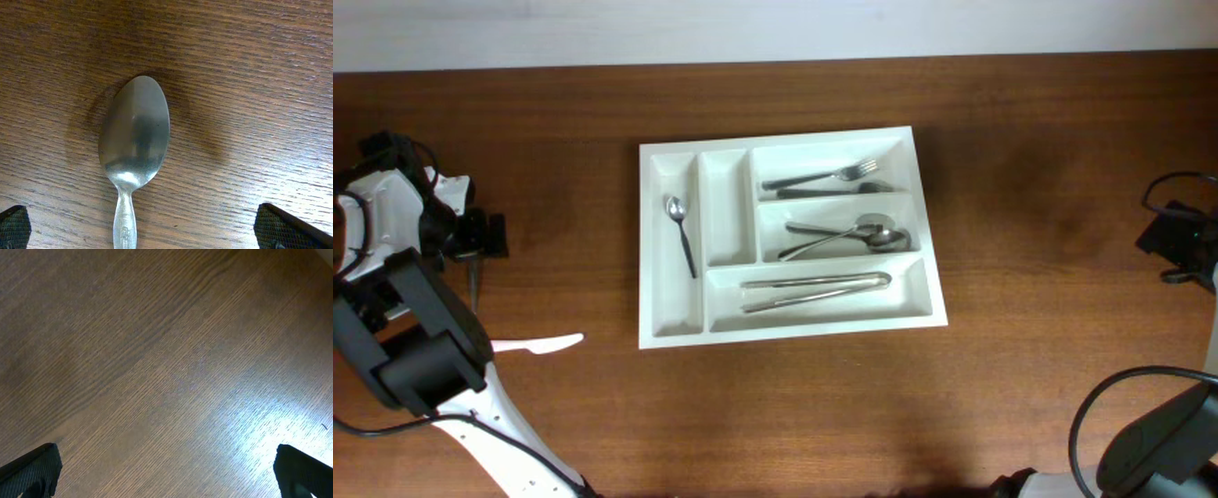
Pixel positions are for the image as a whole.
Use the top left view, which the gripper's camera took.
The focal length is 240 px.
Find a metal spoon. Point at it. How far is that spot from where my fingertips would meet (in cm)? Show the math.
Where the fingertips would meet: pixel (140, 217), depth ≈ 9.5 cm
Metal spoon: pixel (135, 136), depth ≈ 9.1 cm
Ahead = object depth - fingertip depth = 9.1 - 9.5 = -0.4 cm
Right of the fingertips ≈ -0.2 cm
Down from the fingertips ≈ -3.2 cm
Distance = sqrt(ahead^2 + right^2 + down^2) = sqrt((-0.4)^2 + (-0.2)^2 + (-3.2)^2) = 3.2 cm
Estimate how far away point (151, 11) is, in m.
0.088
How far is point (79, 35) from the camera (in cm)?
9.2
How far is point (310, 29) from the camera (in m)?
0.087
